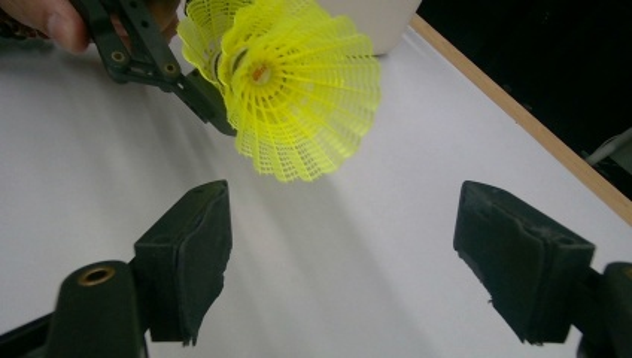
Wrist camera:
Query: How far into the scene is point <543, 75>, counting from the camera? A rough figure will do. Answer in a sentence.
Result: In camera coordinates, point <543, 75> has a depth of 142 cm.
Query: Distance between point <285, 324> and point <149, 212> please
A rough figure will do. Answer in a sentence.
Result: The estimated distance from point <149, 212> to point <285, 324> is 11 cm.
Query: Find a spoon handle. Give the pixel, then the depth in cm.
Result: I can't find the spoon handle in this picture.
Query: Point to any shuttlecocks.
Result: <298, 93>
